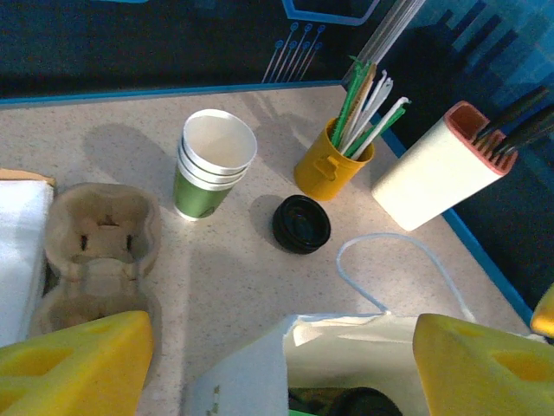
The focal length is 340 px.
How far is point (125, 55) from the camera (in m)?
0.515
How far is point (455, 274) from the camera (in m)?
0.651
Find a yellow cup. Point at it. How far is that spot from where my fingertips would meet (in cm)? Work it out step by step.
Where the fingertips would meet: pixel (281, 331), depth ≈ 9.3 cm
Yellow cup: pixel (324, 171), depth ≈ 54.3 cm
Forward = object depth - fingertip depth = 54.3 - 9.3 = 45.0 cm
Right of the fingertips ≈ 7.5 cm
Down from the fingertips ≈ -9.3 cm
Straight-line distance = √(forward² + right² + down²) = √(45.0² + 7.5² + (-9.3)²) = 46.6 cm
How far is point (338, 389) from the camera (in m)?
0.365
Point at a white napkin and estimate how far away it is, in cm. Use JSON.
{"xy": [26, 199], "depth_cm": 36.3}
